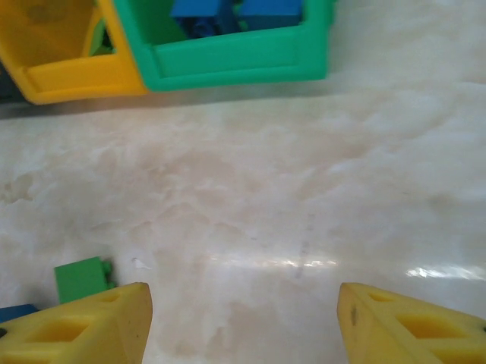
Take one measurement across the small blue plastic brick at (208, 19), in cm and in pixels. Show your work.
Actual span ≈ 3.9 cm
Edge pixels: (174, 19), (236, 19)
Apparent span = 236 − 174 = 62 px
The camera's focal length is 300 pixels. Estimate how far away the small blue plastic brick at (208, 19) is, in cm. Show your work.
Depth = focal length × actual span ÷ apparent span = 300 × 3.9 ÷ 62 = 18.9 cm
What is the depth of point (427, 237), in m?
0.154
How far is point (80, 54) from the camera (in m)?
0.279
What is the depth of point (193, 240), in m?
0.202
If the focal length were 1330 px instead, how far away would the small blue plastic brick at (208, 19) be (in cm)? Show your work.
Depth = focal length × actual span ÷ apparent span = 1330 × 3.9 ÷ 62 = 83.7 cm
